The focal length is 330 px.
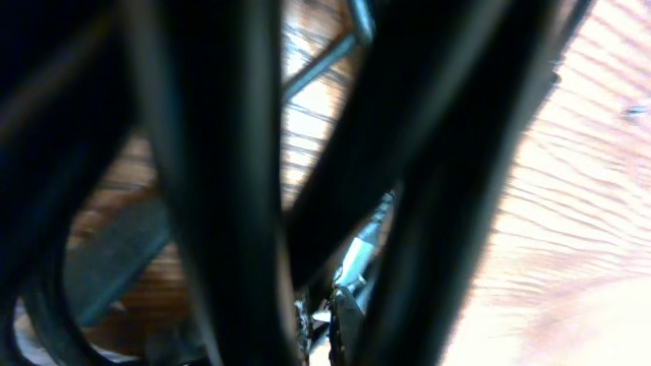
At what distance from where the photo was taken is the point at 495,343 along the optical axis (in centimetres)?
18.9

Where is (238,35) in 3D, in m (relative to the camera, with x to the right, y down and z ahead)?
(-0.019, -0.033, 0.072)

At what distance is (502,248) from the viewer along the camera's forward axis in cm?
16.4

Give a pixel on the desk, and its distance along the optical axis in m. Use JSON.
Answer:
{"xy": [580, 204], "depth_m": 0.197}

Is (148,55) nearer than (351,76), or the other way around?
(148,55)

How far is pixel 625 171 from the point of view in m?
0.217

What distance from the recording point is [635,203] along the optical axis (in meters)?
0.244

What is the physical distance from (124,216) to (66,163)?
15 millimetres

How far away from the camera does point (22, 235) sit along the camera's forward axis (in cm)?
6.5

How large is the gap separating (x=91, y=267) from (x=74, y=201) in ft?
0.052

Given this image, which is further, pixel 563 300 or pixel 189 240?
pixel 563 300

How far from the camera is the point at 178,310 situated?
8.5cm

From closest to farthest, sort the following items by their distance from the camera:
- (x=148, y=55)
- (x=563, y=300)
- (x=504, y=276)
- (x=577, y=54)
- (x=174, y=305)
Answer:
(x=148, y=55)
(x=174, y=305)
(x=577, y=54)
(x=504, y=276)
(x=563, y=300)

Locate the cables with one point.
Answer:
[235,183]

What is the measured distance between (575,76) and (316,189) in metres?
0.146

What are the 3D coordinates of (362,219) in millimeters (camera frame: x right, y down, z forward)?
(11, 11, 105)

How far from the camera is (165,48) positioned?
6.5cm

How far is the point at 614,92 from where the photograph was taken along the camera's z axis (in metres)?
0.181

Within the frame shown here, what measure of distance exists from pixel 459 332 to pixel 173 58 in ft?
0.562
